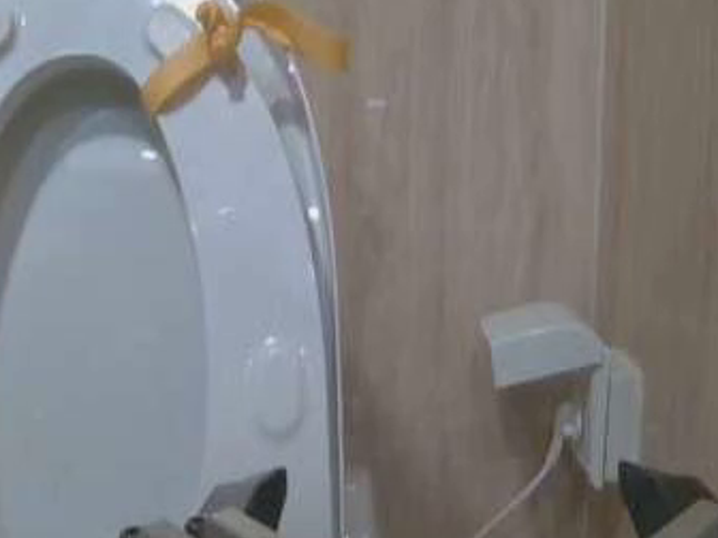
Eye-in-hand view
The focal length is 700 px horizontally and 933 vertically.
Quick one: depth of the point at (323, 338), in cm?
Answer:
~44.1 centimeters
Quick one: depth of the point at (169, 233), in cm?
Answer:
~51.2 centimeters
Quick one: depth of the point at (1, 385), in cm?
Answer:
~50.6 centimeters
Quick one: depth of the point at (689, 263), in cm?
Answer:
~56.5 centimeters
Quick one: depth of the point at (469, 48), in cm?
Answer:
~76.3 centimeters
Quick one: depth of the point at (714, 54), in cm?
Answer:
~53.1 centimeters
